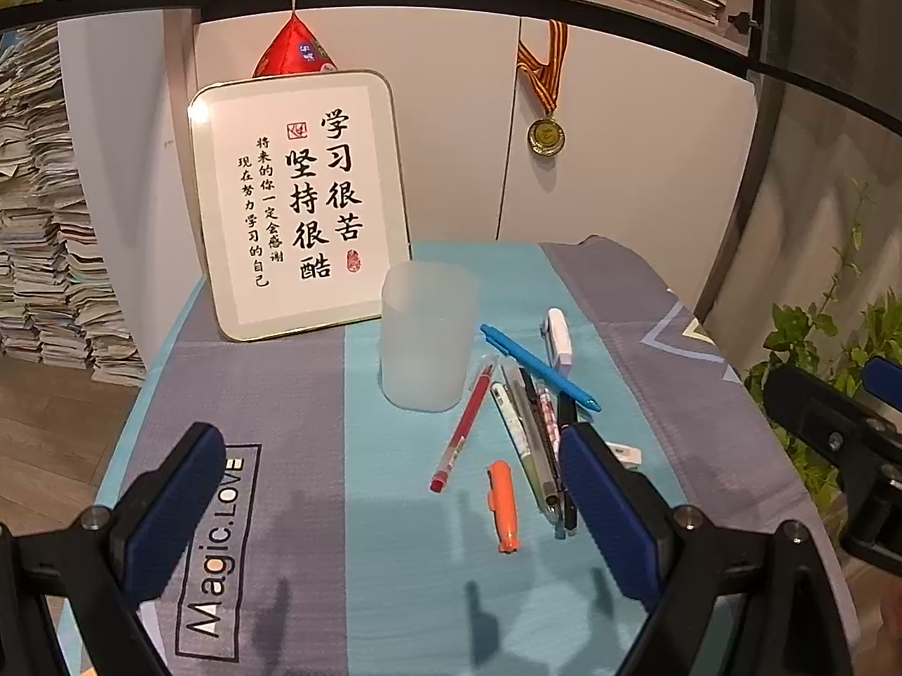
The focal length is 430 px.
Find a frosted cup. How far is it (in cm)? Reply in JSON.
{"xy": [428, 322], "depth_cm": 27.2}
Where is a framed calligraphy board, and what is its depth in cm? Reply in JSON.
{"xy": [299, 180], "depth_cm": 37.0}
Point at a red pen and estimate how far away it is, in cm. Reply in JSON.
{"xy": [482, 383], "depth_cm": 34.7}
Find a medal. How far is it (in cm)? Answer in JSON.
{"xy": [544, 136], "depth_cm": 63.3}
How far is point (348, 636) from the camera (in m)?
0.185
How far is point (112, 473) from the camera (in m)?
0.253
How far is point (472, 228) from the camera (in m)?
0.754
